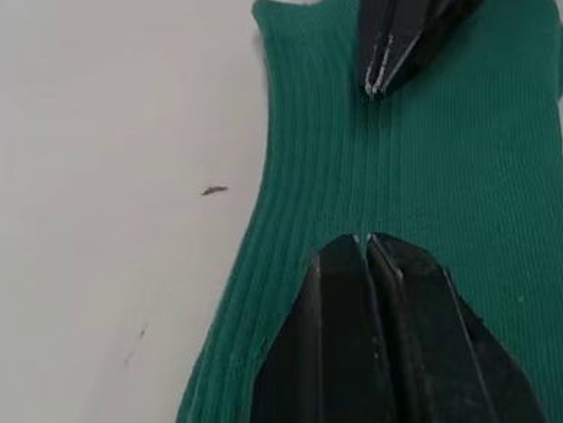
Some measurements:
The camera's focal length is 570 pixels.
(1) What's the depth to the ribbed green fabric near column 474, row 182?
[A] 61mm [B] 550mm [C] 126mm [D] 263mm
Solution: [C] 126mm
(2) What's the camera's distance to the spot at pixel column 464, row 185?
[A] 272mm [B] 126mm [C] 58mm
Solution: [B] 126mm
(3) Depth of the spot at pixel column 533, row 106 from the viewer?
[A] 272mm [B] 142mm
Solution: [B] 142mm
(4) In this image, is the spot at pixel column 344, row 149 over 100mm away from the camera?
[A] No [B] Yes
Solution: [B] Yes
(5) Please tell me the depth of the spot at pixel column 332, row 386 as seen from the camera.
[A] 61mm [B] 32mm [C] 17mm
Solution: [A] 61mm
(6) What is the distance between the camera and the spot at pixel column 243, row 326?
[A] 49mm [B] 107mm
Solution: [B] 107mm
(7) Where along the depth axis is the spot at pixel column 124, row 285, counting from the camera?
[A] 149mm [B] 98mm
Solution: [A] 149mm
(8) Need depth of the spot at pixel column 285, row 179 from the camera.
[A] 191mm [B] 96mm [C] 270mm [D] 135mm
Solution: [D] 135mm
